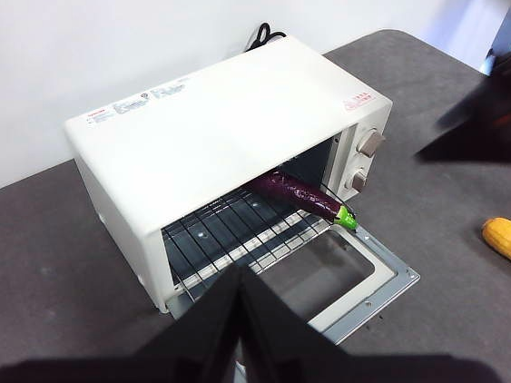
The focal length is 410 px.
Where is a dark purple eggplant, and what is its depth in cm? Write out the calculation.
Location: (299, 193)
Edge pixels: (299, 209), (308, 184)
Span in the image = √((308 - 299)² + (209 - 184)²) = 27 px
Physical span ≈ 3.5 cm
Distance from the camera = focal length × physical span / span in the image = 410 × 3.5 / 27 = 53.1 cm
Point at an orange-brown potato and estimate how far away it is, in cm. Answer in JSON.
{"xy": [504, 240], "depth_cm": 59.7}
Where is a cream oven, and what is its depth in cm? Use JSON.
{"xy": [214, 122], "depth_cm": 49.7}
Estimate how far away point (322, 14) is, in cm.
89.7
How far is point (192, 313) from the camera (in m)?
0.10
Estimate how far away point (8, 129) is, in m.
0.65
